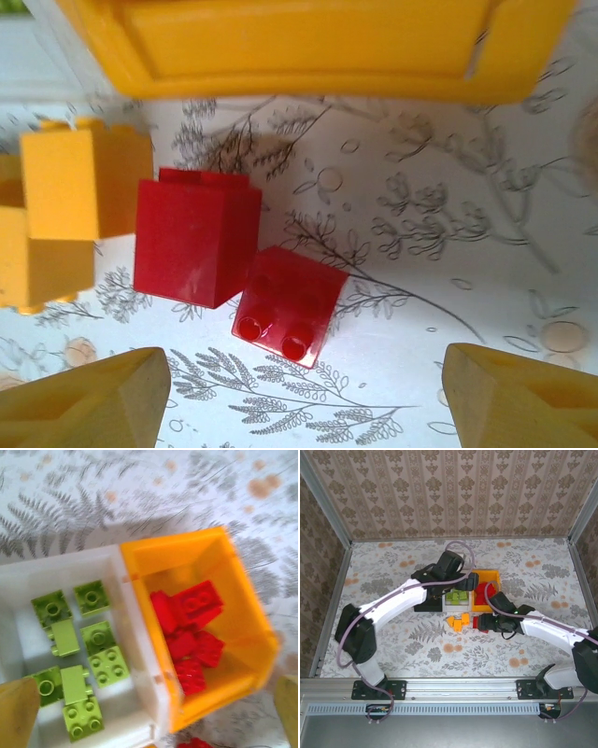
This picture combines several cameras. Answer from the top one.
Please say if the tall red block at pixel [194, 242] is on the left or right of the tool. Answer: Left.
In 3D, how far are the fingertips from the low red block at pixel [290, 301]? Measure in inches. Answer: Approx. 1.1 in.
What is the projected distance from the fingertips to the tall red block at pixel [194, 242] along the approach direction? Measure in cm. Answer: Approx. 3.2 cm.
